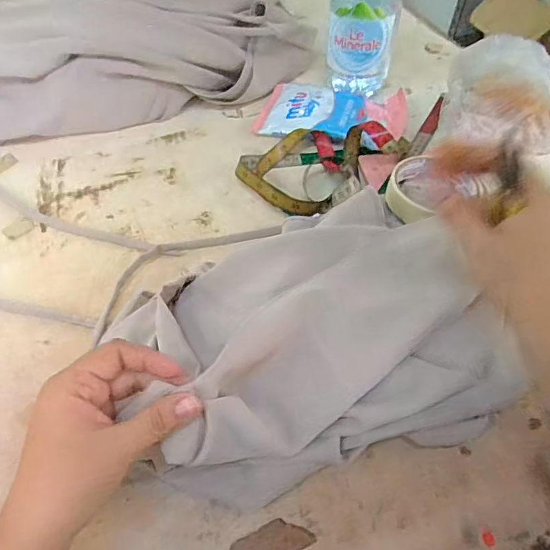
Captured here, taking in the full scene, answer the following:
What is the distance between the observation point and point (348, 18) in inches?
21.70

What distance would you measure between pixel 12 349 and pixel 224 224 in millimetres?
238

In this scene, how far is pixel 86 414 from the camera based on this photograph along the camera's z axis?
0.241 m

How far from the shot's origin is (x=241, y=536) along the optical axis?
324 millimetres

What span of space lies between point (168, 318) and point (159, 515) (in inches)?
5.52

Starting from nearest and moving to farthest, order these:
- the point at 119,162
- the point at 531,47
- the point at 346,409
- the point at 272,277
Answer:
1. the point at 346,409
2. the point at 272,277
3. the point at 531,47
4. the point at 119,162

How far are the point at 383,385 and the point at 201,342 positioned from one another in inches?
5.23

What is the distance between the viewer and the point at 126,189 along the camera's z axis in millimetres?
530

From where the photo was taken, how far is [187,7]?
1.872 ft

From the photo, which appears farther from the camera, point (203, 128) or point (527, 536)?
point (203, 128)

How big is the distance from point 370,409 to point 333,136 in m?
0.353

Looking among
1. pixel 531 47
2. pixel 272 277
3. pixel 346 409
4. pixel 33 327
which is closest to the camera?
pixel 346 409

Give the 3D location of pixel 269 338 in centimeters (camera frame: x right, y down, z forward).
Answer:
(-0.4, 4.6, 34.0)

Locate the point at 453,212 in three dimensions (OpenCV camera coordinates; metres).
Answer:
(0.113, -0.040, 0.304)

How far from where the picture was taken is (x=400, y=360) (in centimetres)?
34.0

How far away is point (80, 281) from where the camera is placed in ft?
1.488

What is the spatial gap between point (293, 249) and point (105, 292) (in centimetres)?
19.5

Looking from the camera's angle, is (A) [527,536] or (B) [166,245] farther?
(B) [166,245]

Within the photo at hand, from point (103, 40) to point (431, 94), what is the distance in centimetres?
44.2

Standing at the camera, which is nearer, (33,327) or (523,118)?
(33,327)

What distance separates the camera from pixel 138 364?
0.862 ft

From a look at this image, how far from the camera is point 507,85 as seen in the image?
1.637 ft

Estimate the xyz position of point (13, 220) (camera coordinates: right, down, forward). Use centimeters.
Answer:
(-29.4, -6.2, 50.0)
